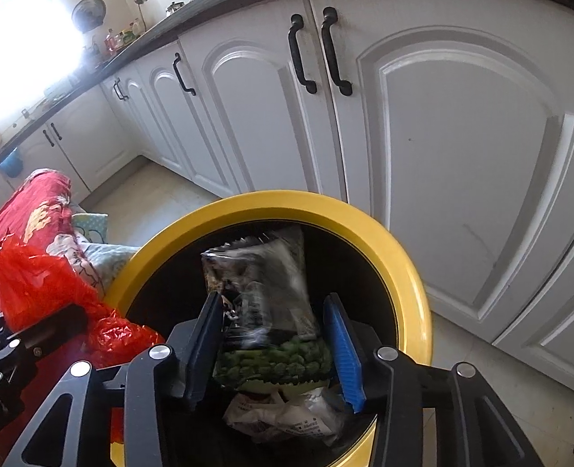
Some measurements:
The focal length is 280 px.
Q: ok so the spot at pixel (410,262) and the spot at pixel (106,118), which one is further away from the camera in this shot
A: The spot at pixel (106,118)
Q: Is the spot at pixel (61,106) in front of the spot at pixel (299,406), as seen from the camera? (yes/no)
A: No
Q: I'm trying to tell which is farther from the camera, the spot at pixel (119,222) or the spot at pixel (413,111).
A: The spot at pixel (119,222)
